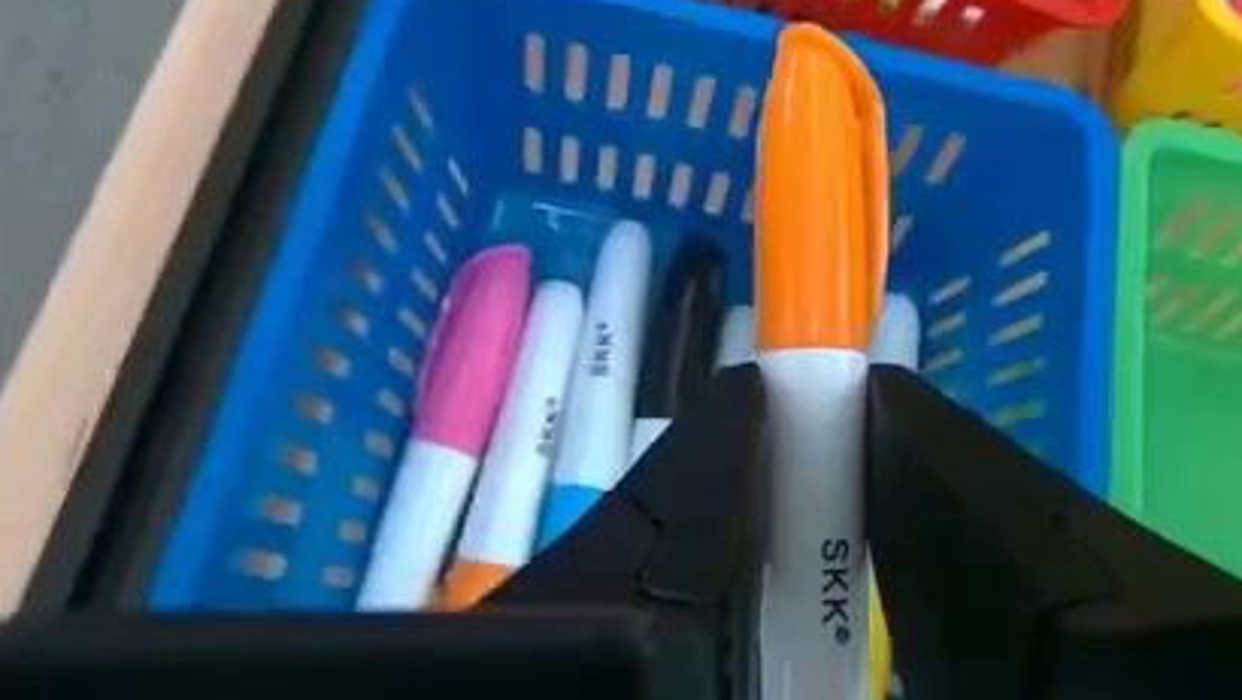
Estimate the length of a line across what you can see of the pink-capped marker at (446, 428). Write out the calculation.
Real size ≈ 1.2 cm
Opposite edges: (416, 420), (489, 441)
Size in pixels = √((489 - 416)² + (441 - 420)²) = 76 px
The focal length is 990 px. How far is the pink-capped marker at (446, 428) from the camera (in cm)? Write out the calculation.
Distance = focal length × real size / size in pixels = 990 × 1.2 / 76 = 15.6 cm
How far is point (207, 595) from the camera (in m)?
0.12
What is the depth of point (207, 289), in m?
0.16
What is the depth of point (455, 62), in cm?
15.7
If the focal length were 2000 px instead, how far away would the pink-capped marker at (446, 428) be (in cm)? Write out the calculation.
Distance = focal length × real size / size in pixels = 2000 × 1.2 / 76 = 31.6 cm
